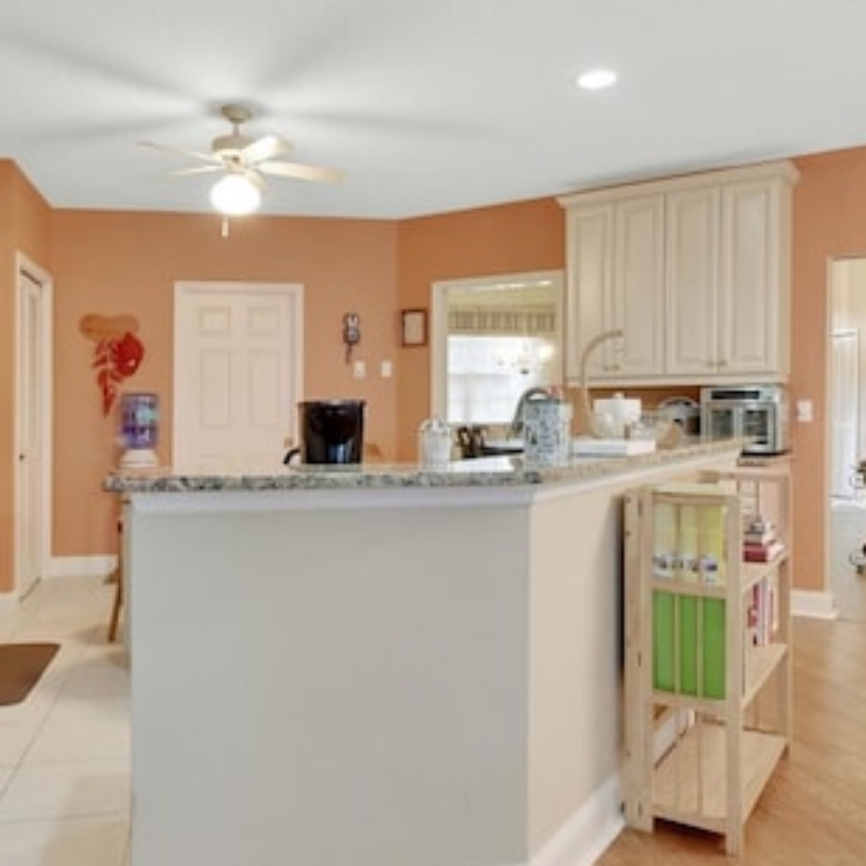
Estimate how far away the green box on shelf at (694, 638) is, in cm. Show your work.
Opposite edges: (689, 593), (690, 697)
Real span ≈ 26.8 cm
Span in the image = √((690 - 689)² + (697 - 593)²) = 104 px
Focal length ≈ 910 px
Distance from the camera = focal length × real span / span in the image = 910 × 26.8 / 104 = 234.5 cm
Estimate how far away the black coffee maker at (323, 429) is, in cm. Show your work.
Opposite edges: (290, 454), (363, 454)
Real span ≈ 17.9 cm
Span in the image = 363 - 290 = 73 px
Distance from the camera = focal length × real span / span in the image = 910 × 17.9 / 73 = 223.1 cm
